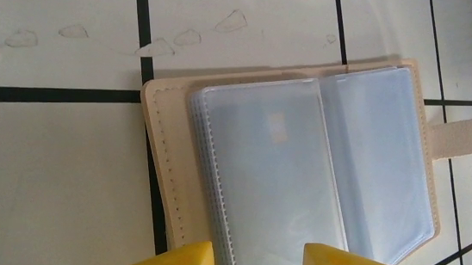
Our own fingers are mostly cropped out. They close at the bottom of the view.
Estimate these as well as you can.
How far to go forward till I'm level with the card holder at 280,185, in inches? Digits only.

1.3

